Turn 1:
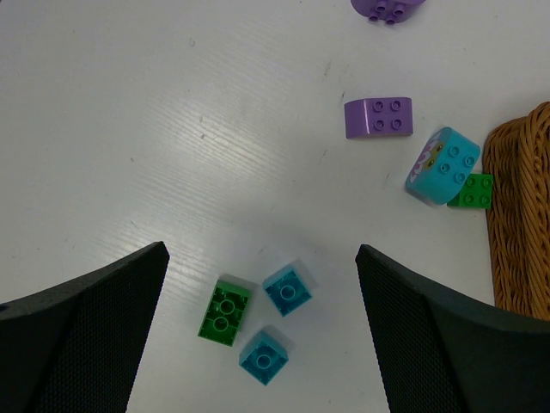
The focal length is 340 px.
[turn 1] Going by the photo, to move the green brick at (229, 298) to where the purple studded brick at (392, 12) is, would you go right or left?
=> right
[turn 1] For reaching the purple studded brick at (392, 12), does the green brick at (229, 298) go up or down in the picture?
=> up
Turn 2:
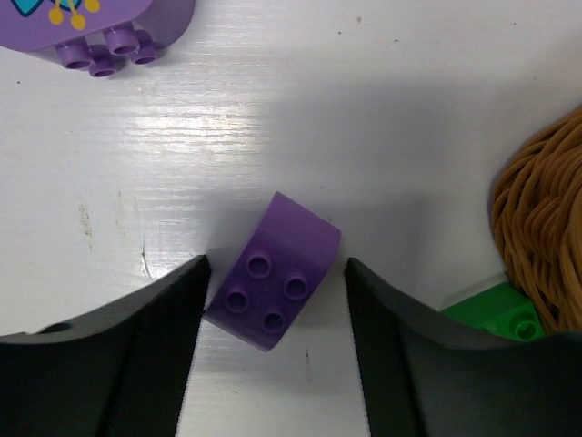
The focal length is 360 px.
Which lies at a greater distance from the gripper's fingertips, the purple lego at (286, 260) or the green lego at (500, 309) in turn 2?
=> green lego
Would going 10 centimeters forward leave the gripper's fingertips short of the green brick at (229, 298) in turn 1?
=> No.
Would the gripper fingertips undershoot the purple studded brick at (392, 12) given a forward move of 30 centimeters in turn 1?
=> No.
